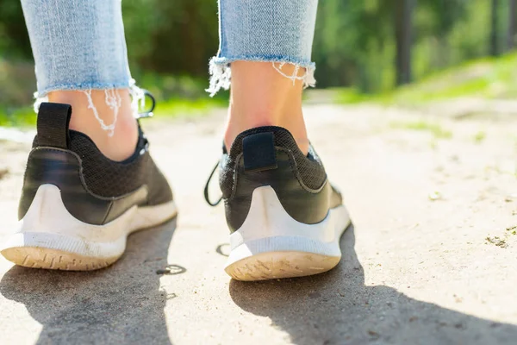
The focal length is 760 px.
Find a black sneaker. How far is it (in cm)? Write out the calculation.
Location: (279, 208)
Opposite edges: (253, 128), (300, 275)
Apparent size = √((300 - 253)² + (275 - 128)²) = 154 px
True size ≈ 11.0 cm
Distance = focal length · true size / apparent size = 760 · 11.0 / 154 = 54.3 cm
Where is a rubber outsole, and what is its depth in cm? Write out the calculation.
Location: (283, 241)
Opposite edges: (231, 247), (342, 234)
Apparent size = √((342 - 231)² + (247 - 234)²) = 112 px
True size ≈ 7.9 cm
Distance = focal length · true size / apparent size = 760 · 7.9 / 112 = 53.6 cm
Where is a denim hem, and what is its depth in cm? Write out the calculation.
Location: (226, 72)
Opposite edges: (209, 72), (315, 66)
Apparent size = √((315 - 209)² + (72 - 66)²) = 106 px
True size ≈ 8.0 cm
Distance = focal length · true size / apparent size = 760 · 8.0 / 106 = 57.4 cm
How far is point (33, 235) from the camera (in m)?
0.554
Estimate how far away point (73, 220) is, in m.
0.574
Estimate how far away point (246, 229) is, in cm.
53.8
